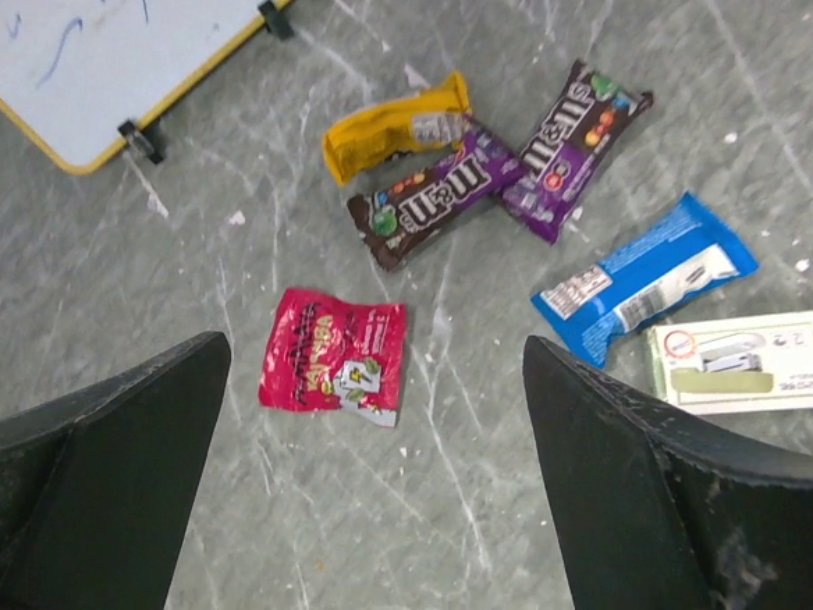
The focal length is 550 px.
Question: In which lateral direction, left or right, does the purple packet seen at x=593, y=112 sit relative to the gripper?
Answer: The answer is right.

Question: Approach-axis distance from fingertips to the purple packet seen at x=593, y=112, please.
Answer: 237 millimeters in the pointing direction.

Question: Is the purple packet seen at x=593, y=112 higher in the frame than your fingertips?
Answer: Yes.

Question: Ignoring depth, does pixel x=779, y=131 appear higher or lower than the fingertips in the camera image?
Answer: Pixel x=779, y=131 is higher in the camera image.

